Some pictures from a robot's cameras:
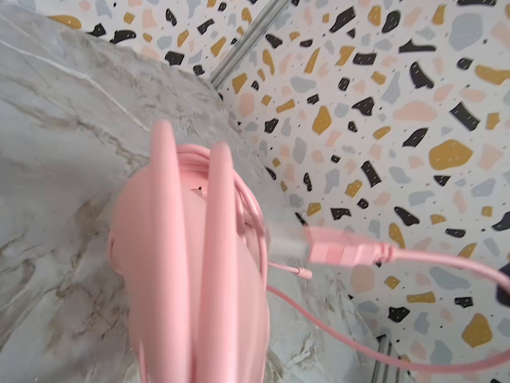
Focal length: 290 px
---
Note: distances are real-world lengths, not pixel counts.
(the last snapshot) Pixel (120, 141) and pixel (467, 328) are 0.731 metres apart.
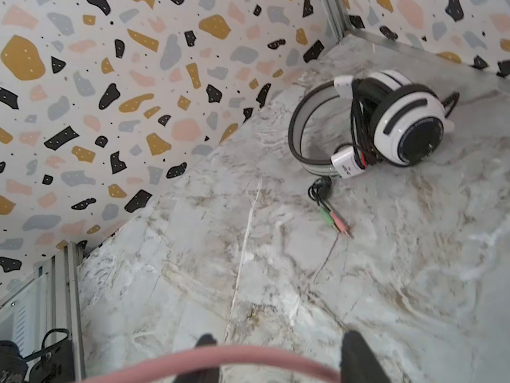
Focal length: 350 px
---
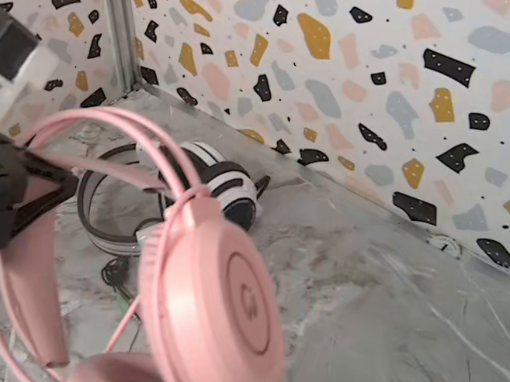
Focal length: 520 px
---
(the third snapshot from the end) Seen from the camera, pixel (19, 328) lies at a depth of 0.182 metres.
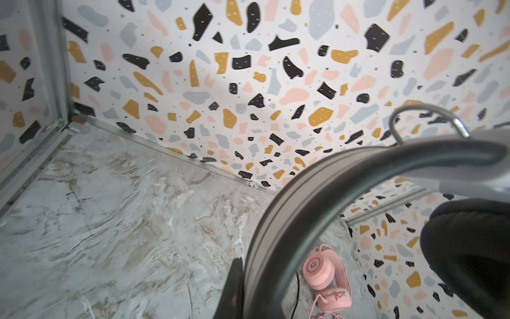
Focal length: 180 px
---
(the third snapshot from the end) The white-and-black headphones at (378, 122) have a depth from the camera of 0.429 metres.
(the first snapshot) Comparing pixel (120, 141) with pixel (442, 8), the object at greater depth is pixel (442, 8).
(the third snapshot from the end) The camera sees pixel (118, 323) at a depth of 0.574 metres.
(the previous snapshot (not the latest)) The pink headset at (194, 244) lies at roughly 0.283 metres from the camera.
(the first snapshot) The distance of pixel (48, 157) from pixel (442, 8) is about 0.742 metres.
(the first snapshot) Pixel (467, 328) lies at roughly 0.657 metres from the camera.
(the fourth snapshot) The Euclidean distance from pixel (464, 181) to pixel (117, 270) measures 0.481 metres.
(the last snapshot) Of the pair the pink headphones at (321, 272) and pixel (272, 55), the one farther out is the pink headphones at (321, 272).
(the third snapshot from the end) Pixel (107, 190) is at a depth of 0.741 metres.
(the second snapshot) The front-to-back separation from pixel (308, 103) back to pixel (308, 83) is 0.121 metres.
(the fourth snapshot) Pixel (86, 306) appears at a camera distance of 0.305 metres.
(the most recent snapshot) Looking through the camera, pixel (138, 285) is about 0.356 metres away.
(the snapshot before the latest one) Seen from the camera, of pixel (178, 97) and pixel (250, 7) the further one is pixel (178, 97).
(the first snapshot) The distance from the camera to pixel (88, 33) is 0.497 metres.
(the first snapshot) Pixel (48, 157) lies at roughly 0.274 metres from the camera.
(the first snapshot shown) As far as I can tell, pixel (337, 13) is 0.713 metres from the camera.
